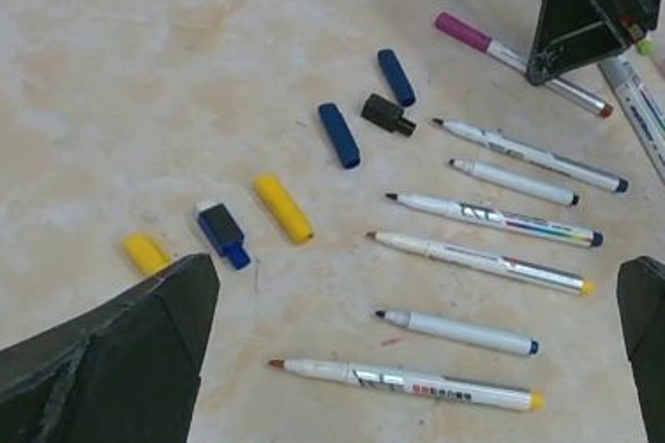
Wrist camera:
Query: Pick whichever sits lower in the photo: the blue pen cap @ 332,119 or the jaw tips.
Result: the jaw tips
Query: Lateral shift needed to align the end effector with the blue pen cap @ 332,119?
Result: 5.1 cm to the left
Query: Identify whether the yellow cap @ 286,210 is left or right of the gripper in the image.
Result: left
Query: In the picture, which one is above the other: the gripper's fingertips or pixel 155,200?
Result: pixel 155,200
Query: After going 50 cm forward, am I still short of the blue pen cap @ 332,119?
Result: no
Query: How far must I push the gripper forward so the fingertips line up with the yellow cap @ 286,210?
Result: 13.9 cm
